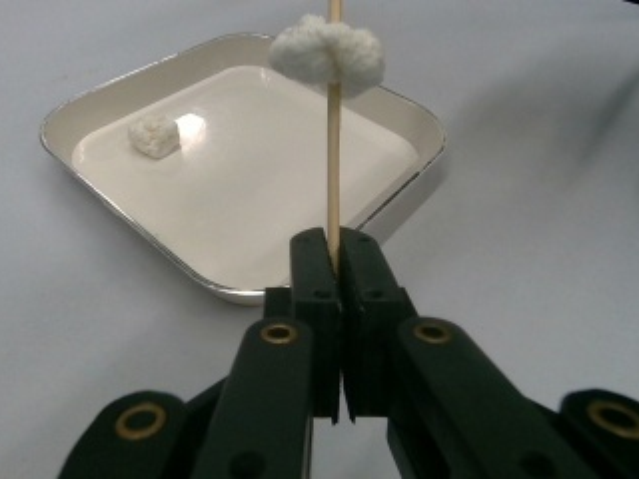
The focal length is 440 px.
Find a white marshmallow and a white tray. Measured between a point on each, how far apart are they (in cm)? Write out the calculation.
White marshmallow: at (152, 132), depth ≈ 20.4 cm
White tray: at (216, 202), depth ≈ 19.3 cm
Offset across the image ≈ 4.6 cm
Depth offset = 20.4 − 19.3 = 1.1 cm
Straight-line distance = √(offset across the image² + depth offset²) = √(4.6² + 1.1²) = 4.7 cm
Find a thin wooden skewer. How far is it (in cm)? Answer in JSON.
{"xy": [334, 90], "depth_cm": 10.4}
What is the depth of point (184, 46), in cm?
28.7
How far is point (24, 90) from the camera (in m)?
0.243
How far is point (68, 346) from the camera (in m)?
0.147
